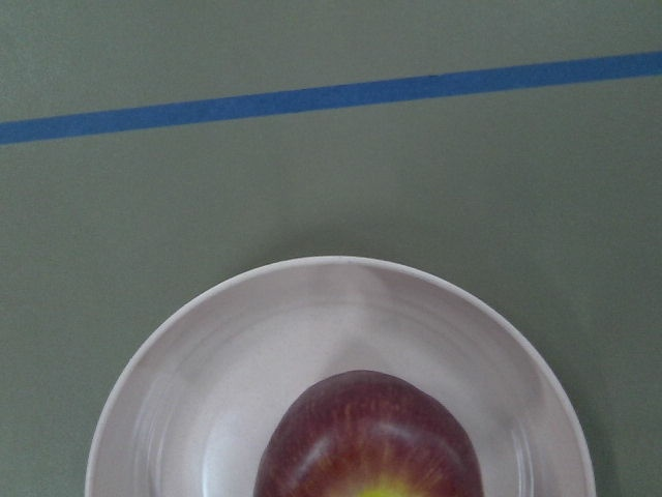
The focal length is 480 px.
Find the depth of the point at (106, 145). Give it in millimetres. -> 219 mm
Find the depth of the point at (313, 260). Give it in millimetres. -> 189 mm
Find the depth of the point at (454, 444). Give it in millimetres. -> 149 mm
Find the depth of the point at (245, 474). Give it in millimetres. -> 211 mm
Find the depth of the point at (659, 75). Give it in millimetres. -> 205 mm
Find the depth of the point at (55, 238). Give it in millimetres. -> 221 mm
